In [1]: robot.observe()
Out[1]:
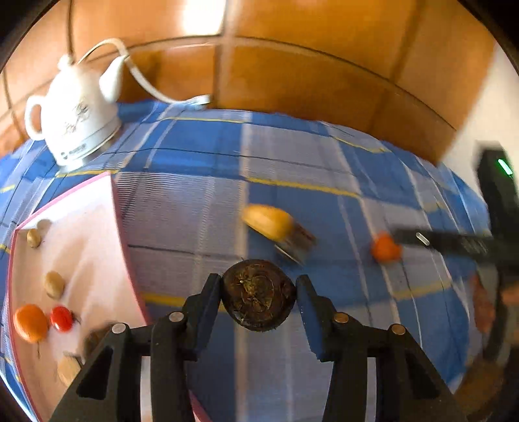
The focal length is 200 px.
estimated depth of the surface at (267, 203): 232 mm
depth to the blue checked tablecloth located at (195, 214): 206 mm
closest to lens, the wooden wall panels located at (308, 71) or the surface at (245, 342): The surface at (245, 342)
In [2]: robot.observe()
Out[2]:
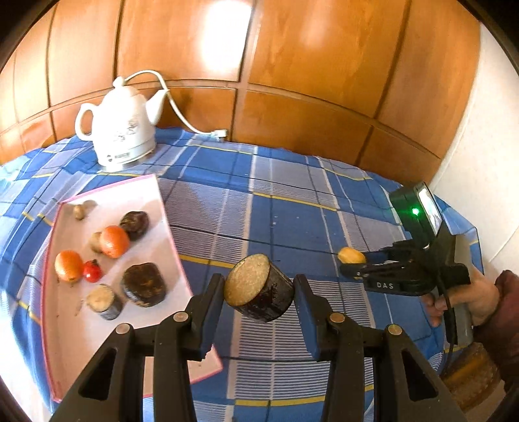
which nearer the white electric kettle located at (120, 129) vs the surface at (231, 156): The white electric kettle located at (120, 129)
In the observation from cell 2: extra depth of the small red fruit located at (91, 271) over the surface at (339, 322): 93 mm
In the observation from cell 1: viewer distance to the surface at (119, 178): 214 mm
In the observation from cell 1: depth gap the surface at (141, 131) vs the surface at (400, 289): 94 mm
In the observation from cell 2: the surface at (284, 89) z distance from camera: 416 mm
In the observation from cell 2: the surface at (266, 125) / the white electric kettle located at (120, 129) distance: 364 mm
